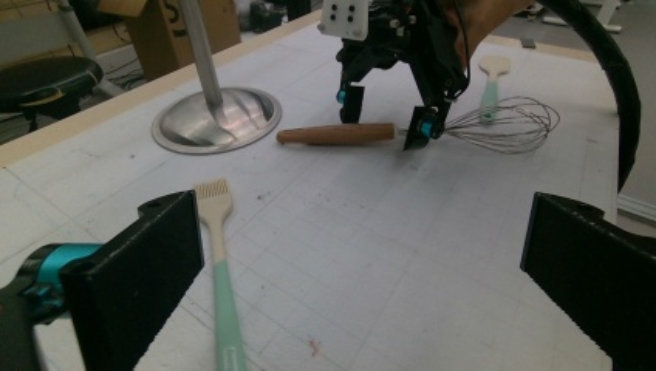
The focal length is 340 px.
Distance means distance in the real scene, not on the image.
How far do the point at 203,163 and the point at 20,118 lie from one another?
1511mm

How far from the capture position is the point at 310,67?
1.649 ft

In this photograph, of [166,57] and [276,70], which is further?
[166,57]

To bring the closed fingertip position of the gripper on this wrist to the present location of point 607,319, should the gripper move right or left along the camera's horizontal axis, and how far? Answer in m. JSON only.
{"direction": "right", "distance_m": 0.045}

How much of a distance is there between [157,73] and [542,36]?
2.29 metres

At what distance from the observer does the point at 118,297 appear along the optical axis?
6.1 centimetres

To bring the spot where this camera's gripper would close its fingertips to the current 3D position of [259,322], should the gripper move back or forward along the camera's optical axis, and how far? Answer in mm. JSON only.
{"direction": "forward", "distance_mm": 96}

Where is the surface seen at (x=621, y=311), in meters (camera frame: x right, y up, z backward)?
(0.055, -0.024, -0.063)

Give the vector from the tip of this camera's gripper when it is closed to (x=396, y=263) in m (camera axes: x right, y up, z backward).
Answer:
(0.040, -0.049, -0.127)

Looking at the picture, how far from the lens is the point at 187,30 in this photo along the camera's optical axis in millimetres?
325

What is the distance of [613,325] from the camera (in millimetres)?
65

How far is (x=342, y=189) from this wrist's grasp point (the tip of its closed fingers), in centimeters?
18.7

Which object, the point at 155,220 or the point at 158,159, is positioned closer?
the point at 155,220

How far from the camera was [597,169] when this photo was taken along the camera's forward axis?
1.038 feet

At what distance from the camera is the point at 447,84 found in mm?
286

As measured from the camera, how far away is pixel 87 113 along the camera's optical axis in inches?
16.21

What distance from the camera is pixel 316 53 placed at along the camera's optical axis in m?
0.55

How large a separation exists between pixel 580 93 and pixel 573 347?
1.202 feet

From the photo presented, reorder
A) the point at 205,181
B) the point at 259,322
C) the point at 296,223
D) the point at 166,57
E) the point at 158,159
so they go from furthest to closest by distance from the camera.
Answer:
the point at 166,57, the point at 158,159, the point at 205,181, the point at 296,223, the point at 259,322

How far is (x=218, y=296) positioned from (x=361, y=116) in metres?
0.26

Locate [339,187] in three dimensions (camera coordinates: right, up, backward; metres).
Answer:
(0.010, -0.002, -0.301)

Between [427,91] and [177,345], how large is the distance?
0.27 meters

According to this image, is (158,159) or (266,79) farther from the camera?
(266,79)

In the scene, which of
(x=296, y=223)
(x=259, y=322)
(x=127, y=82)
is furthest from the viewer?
(x=127, y=82)

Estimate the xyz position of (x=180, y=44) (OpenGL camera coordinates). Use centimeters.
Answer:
(-66.1, 63.2, -149.0)

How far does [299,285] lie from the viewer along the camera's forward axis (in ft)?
0.75

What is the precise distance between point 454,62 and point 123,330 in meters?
0.29
